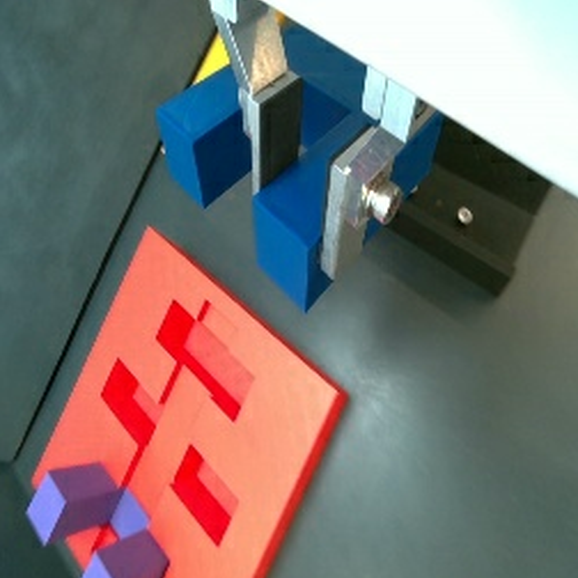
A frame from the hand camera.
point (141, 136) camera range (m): 0.44
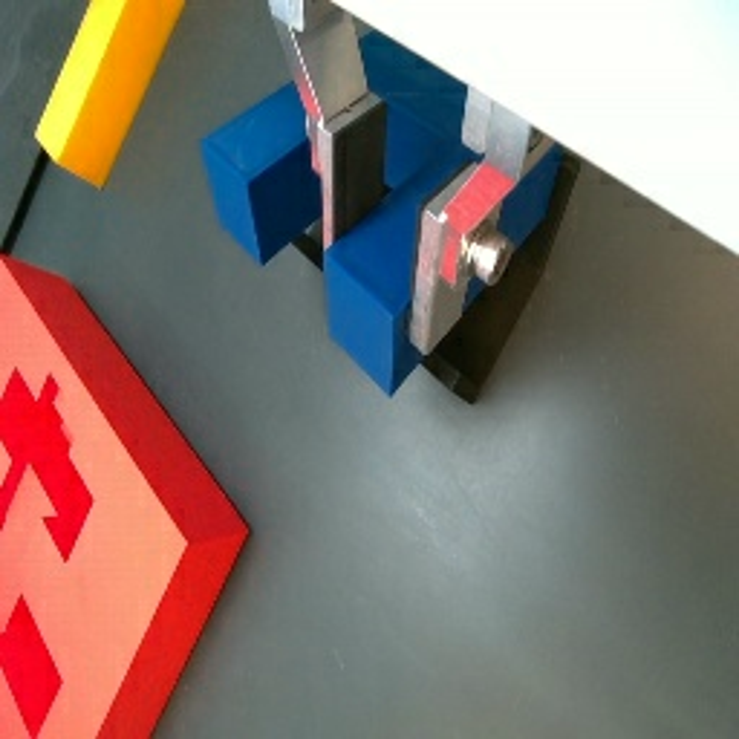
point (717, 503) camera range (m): 0.18
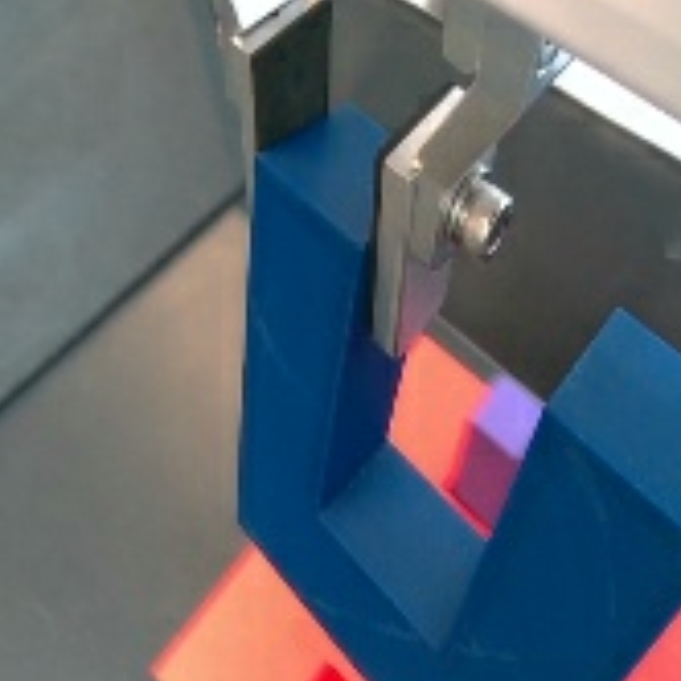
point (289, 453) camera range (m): 0.17
